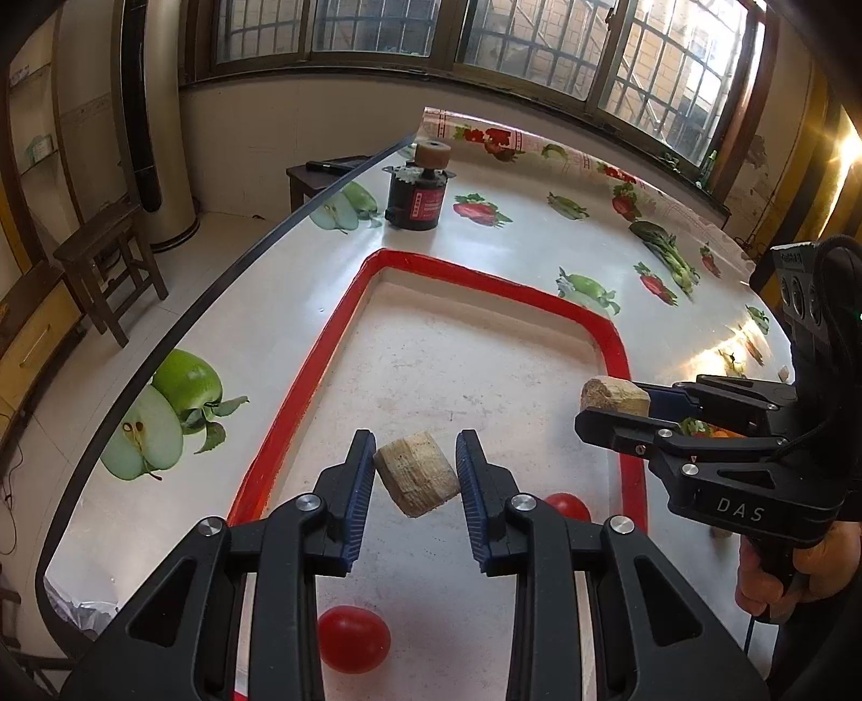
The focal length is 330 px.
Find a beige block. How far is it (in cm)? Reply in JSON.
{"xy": [420, 480], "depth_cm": 10.2}
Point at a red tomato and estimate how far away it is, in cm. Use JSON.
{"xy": [354, 636], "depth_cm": 9.4}
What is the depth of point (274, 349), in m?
0.207
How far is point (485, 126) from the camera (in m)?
0.430
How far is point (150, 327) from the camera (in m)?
1.090
